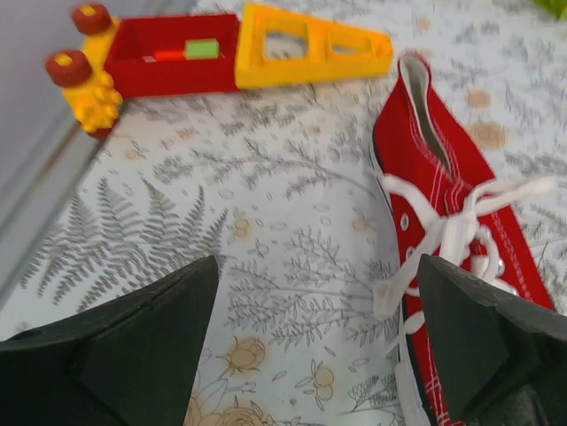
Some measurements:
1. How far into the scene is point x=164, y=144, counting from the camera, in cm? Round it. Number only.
30
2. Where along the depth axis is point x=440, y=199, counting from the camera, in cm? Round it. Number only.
19
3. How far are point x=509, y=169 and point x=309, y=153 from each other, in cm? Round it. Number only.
15
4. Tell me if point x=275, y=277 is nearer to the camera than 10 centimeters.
no
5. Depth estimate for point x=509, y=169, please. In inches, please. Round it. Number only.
10
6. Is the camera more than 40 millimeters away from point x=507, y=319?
yes
